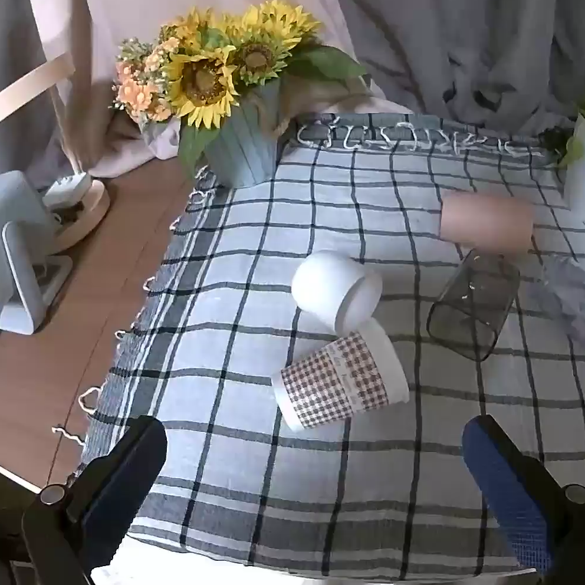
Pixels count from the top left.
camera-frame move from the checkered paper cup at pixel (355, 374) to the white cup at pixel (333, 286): 1.4cm left, 6.7cm up and 4.8cm forward
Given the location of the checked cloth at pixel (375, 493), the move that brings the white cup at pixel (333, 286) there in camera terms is 3.2cm right, 16.5cm down and 4.9cm back.
